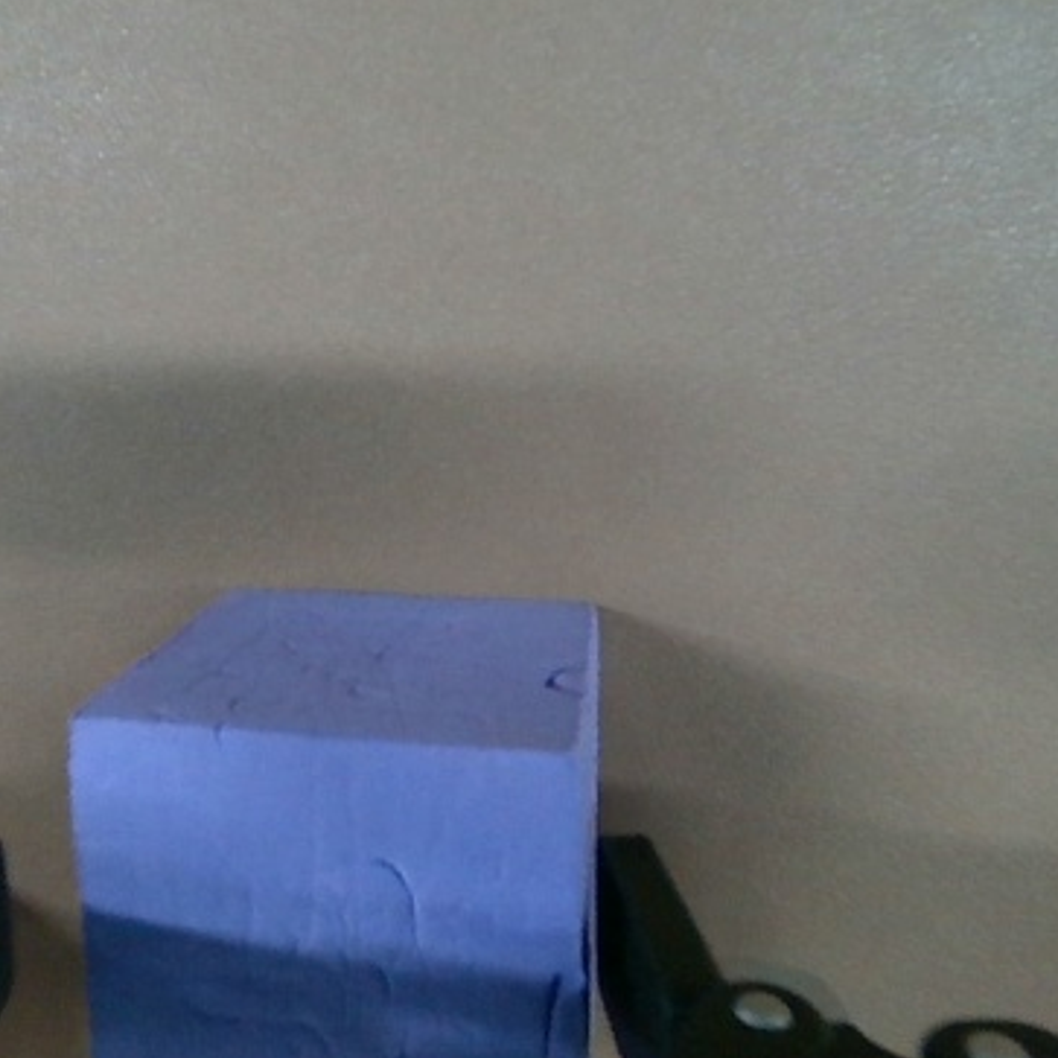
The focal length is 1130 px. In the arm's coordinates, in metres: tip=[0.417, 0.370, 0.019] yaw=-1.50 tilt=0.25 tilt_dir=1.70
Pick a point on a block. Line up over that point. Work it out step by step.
Block: at (330, 861)
Where the gripper would land: (302, 864)
Offset right in the image ~ 0.014 m
Offset up in the image ~ 0.019 m
Image right, in the arm's axes = (cos(yaw), sin(yaw)) = (cos(-1.50), sin(-1.50)) = (0.071, -0.997)
Image up, in the arm's axes = (-sin(yaw), cos(yaw)) = (0.997, 0.071)
Move = offset right * image right + offset up * image up = 0.014 * (0.071, -0.997) + 0.019 * (0.997, 0.071) = (0.020, -0.013) m
Goal = tip + move = (0.417, 0.370) + (0.020, -0.013) = (0.437, 0.357) m
Distance to move = sqrt(0.020**2 + (-0.013)**2) = 0.024 m
Lined up before the move (within 0.02 m)? 0.024 >= 0.02, so no
